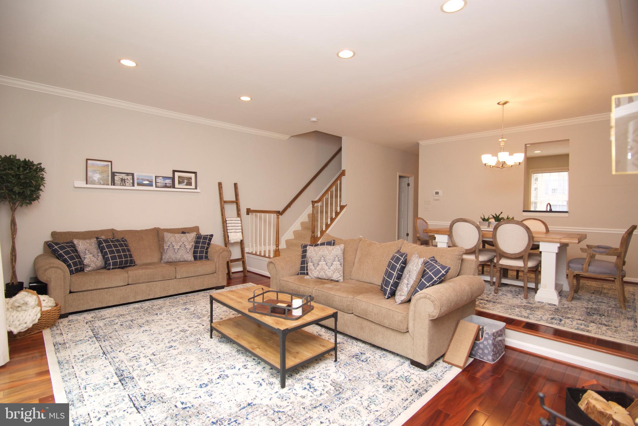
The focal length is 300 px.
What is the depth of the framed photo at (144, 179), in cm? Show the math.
Endpoints: (134, 180), (153, 180)
True size ≈ 31.0 cm
Size in pixels = 153 - 134 = 19 px
Distance = focal length × true size / size in pixels = 300 × 31.0 / 19 = 489.5 cm
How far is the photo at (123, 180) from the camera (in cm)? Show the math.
Endpoints: (112, 178), (134, 180)
True size ≈ 34.3 cm
Size in pixels = √((134 - 112)² + (180 - 178)²) = 22 px
Distance = focal length × true size / size in pixels = 300 × 34.3 / 22 = 467.7 cm
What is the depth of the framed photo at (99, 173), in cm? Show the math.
Endpoints: (98, 159), (98, 185)
True size ≈ 38.0 cm
Size in pixels = 185 - 159 = 26 px
Distance = focal length × true size / size in pixels = 300 × 38.0 / 26 = 438.5 cm
